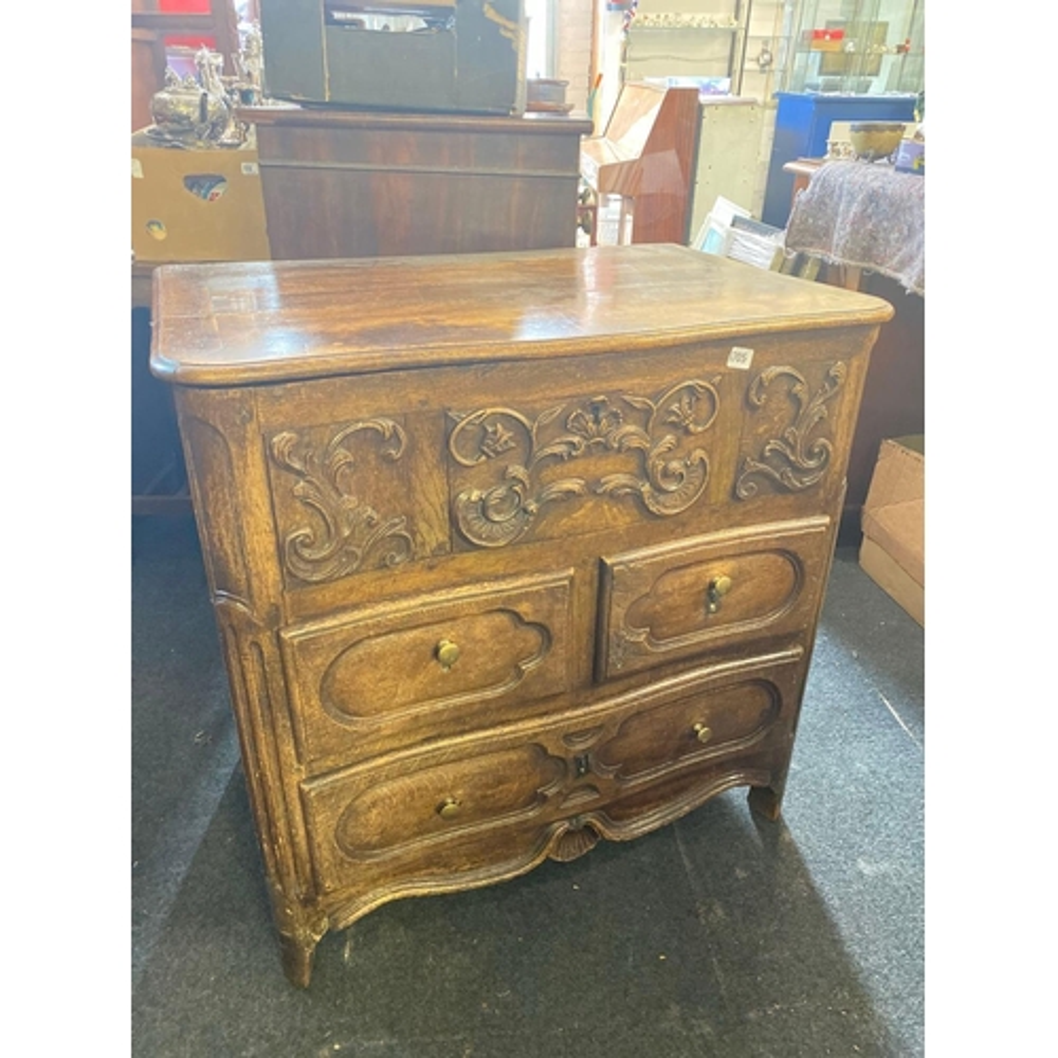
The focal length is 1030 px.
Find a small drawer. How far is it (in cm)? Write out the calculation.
Location: (426, 665)
Edges: (293, 707), (570, 623)
Span in pixels = √((570 - 293)² + (707 - 623)²) = 289 px
True span ≈ 35.9 cm
Depth = focal length × true span / span in pixels = 1030 × 35.9 / 289 = 127.9 cm
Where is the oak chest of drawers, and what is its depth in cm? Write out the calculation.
Location: (508, 544)
Edges: (248, 767), (819, 284)
Span in pixels = √((819 - 248)² + (767 - 284)²) = 748 px
True span ≈ 92.8 cm
Depth = focal length × true span / span in pixels = 1030 × 92.8 / 748 = 127.8 cm
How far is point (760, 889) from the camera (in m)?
1.599
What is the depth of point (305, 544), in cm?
113.8
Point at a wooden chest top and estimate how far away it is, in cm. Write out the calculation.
Location: (468, 309)
Edges: (157, 322), (881, 303)
Span in pixels = √((881 - 157)² + (322 - 303)²) = 724 px
True span ≈ 87.8 cm
Depth = focal length × true span / span in pixels = 1030 × 87.8 / 724 = 124.9 cm
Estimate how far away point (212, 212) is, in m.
2.011
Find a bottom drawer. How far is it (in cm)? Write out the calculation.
Location: (549, 779)
Edges: (316, 855), (798, 703)
Span in pixels = √((798 - 316)² + (855 - 703)²) = 505 px
True span ≈ 71.3 cm
Depth = focal length × true span / span in pixels = 1030 × 71.3 / 505 = 145.4 cm
